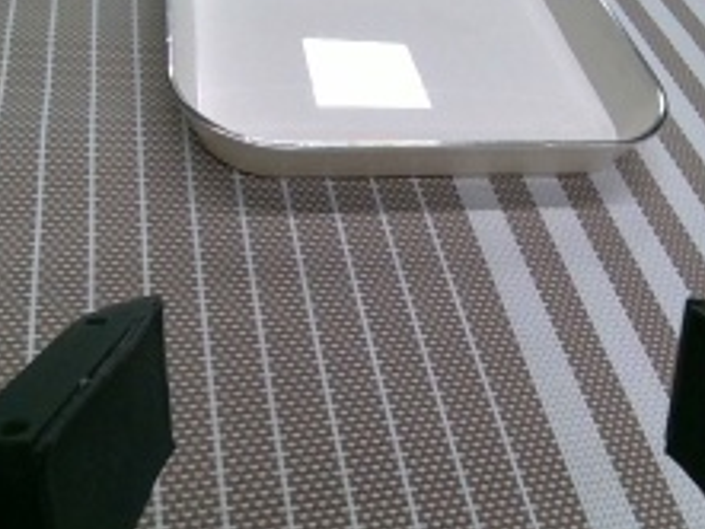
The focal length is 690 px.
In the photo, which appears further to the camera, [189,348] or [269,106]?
[269,106]

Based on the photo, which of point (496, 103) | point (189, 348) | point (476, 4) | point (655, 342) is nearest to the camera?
point (189, 348)

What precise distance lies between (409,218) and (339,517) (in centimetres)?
8.7

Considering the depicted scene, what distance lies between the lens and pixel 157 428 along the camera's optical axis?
0.09 meters

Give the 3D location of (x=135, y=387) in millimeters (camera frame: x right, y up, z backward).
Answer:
(-26, -15, -84)

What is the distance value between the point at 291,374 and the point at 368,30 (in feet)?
0.47

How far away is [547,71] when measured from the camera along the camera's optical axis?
0.25 meters

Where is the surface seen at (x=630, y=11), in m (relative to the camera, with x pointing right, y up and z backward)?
(0.113, 0.103, -0.285)

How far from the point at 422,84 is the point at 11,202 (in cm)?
13.1

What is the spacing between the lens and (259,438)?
148mm

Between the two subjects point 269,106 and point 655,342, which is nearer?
point 655,342

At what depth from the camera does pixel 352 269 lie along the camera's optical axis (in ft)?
0.59

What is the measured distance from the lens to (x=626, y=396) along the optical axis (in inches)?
6.60

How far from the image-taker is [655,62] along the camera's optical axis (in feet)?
0.87

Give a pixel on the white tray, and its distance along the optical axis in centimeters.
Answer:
(409, 52), 24.4 centimeters

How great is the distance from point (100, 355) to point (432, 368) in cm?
10.0

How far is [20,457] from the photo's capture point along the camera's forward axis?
0.06 meters

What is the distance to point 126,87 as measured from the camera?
0.695 feet
